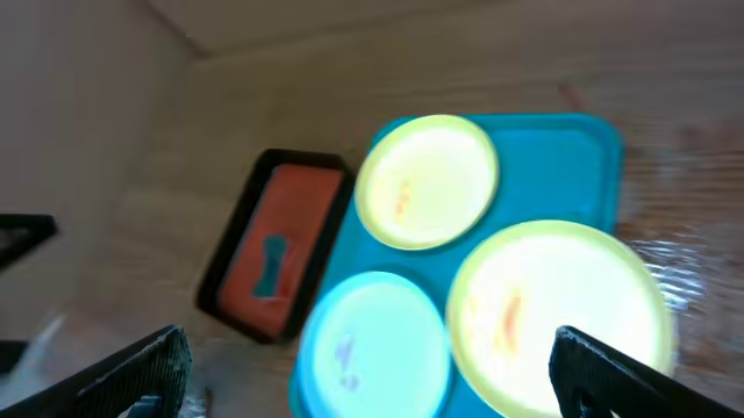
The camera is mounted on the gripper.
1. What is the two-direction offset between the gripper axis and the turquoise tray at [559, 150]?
Move 20.7 centimeters right and 4.2 centimeters down.
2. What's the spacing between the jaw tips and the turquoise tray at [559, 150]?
I'd put it at 39.2 centimeters.
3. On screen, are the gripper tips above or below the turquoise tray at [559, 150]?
In the picture, the gripper tips are below the turquoise tray at [559, 150].
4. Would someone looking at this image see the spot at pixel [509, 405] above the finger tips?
No.
